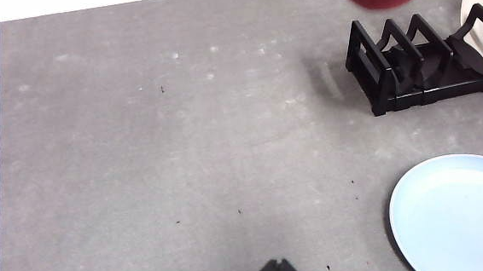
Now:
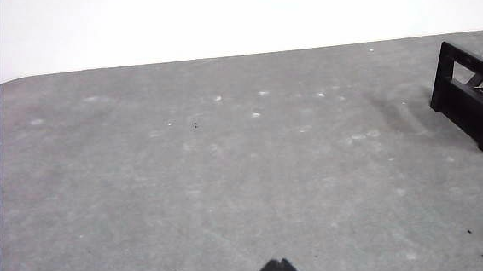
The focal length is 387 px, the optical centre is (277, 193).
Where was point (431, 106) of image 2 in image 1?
[346, 67]
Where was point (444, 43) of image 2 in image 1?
[353, 23]
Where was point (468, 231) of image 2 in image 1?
[352, 181]
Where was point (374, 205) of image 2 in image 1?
[298, 164]
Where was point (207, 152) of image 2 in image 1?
[178, 120]
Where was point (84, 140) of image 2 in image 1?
[73, 108]
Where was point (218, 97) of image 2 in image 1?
[176, 54]
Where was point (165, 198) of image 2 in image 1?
[156, 164]
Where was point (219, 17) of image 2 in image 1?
out of view
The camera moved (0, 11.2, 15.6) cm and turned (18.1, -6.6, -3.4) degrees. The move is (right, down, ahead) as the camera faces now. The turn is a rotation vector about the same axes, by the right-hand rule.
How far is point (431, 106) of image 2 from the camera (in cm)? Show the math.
In image 1: (346, 67)
Lens distortion: small
Corrected for the turn = (346, 67) rotated by (-18.1, 6.6, 3.4) degrees = (393, 197)
Shift in y = 197 - 106 = 91 px
Pixels from centre = 197 - 193 = 4 px
Depth = (focal length * move down - pixels from centre * move ahead) / shift = (387 * 11.2 - 4 * 15.6) / 91 = (4334.4 - 62.4) / 91 = 4272 / 91 = 46.9 cm
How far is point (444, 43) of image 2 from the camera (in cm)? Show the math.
In image 1: (353, 23)
Lens distortion: small
Corrected for the turn = (353, 23) rotated by (-18.1, 6.6, 3.4) degrees = (399, 158)
Shift in y = 158 - 43 = 115 px
Pixels from centre = 158 - 193 = -35 px
Depth = (focal length * move down - pixels from centre * move ahead) / shift = (387 * 11.2 - (-35) * 15.6) / 115 = (4334.4 - (-546)) / 115 = 4880.4 / 115 = 42.4 cm
